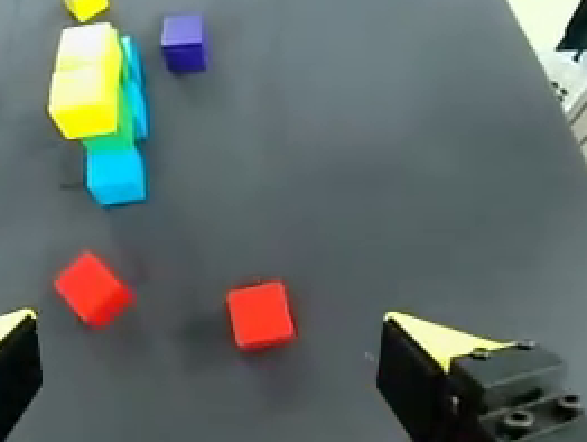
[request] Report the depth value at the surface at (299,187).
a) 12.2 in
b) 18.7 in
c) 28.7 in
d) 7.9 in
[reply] a
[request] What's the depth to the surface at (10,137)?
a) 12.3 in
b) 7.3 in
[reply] a
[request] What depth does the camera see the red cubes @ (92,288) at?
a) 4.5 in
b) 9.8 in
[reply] b
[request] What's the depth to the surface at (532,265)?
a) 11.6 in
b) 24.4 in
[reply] a
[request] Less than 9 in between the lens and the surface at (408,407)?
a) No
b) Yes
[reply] b
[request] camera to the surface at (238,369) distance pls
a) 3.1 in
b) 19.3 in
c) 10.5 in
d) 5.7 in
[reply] c
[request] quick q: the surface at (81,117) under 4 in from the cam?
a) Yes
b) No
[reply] b
